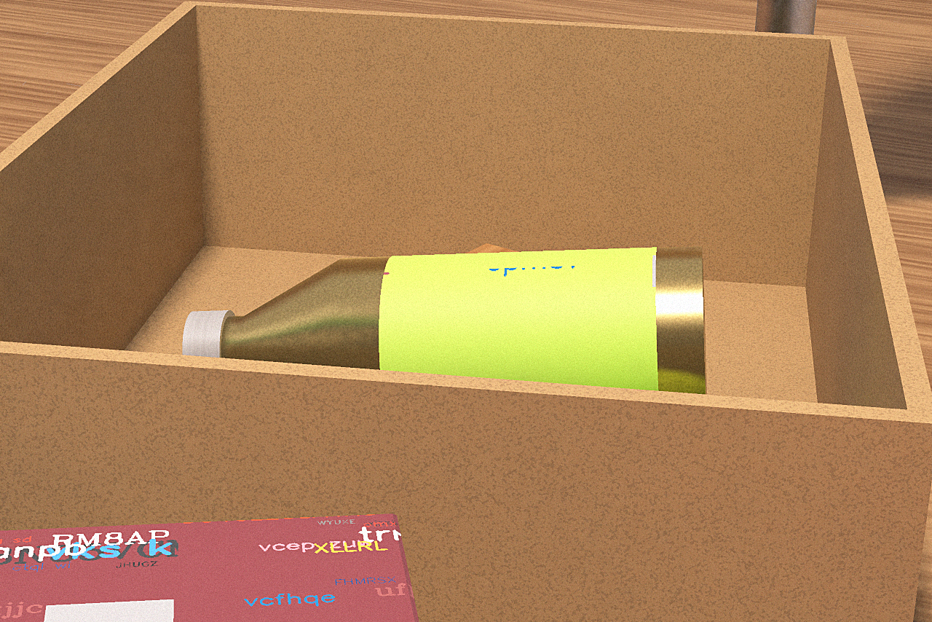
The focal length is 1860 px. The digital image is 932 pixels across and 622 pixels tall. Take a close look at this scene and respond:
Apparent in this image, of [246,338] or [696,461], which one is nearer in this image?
[696,461]

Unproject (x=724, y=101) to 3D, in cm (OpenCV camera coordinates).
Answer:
(11.6, -9.4, 83.7)

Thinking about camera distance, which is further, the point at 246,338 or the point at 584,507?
the point at 246,338

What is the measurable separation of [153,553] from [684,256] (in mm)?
346

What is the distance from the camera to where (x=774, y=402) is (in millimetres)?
468

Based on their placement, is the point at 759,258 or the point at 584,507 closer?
the point at 584,507

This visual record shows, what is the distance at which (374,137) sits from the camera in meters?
0.864

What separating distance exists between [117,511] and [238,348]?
14.2 centimetres

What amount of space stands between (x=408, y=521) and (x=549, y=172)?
0.394 meters

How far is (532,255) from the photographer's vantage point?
24.52 inches

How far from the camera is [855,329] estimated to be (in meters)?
0.614

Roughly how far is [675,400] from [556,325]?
0.448 ft

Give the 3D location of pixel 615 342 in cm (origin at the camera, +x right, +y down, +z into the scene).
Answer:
(4.8, 1.0, 59.7)

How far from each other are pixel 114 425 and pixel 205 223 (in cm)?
41.1

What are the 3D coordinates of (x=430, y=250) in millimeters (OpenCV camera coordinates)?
(-17, -29, 882)

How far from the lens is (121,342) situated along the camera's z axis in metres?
0.773

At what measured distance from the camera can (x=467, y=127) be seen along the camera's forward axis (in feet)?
2.811

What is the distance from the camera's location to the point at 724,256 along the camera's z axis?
86.4cm

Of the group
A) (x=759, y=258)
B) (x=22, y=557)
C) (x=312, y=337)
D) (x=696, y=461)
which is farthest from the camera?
(x=759, y=258)

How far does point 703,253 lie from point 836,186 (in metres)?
0.143

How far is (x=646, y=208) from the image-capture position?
86.0cm

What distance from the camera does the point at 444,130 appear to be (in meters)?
0.859

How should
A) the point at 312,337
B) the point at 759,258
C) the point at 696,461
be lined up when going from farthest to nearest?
the point at 759,258
the point at 312,337
the point at 696,461
